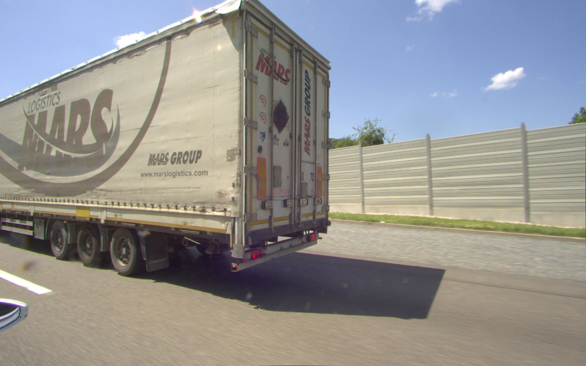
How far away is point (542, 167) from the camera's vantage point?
1276 centimetres

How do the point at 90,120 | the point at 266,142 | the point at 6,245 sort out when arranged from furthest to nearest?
the point at 6,245 > the point at 90,120 > the point at 266,142

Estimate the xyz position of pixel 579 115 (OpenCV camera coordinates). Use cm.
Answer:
(3259, -800, 3410)

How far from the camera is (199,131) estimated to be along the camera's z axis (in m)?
4.26

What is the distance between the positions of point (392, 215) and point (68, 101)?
1482 centimetres

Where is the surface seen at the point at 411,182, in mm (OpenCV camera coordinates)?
(6479, -337, 16489)

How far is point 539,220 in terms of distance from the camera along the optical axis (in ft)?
42.3

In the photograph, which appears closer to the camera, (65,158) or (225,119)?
(225,119)

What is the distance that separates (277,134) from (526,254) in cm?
710

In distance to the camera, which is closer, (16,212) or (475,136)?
(16,212)

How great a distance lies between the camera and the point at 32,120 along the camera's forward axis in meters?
7.43

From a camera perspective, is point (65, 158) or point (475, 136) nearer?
point (65, 158)

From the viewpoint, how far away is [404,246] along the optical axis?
8.22 m

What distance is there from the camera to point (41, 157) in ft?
23.3

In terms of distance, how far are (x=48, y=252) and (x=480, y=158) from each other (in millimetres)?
16777

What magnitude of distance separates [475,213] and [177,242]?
46.9 feet

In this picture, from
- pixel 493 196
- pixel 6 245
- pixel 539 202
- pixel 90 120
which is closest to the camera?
pixel 90 120

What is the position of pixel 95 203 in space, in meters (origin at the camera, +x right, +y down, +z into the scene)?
(-3.84, 0.28, 5.81)

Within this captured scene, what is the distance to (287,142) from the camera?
4011mm

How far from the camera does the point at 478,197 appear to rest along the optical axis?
1439 cm

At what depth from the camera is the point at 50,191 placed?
682 centimetres

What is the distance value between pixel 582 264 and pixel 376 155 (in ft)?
39.7

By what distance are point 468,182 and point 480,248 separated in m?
7.97
